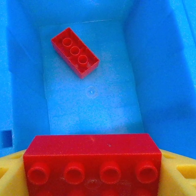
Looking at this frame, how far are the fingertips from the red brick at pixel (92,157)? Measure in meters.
0.021 meters
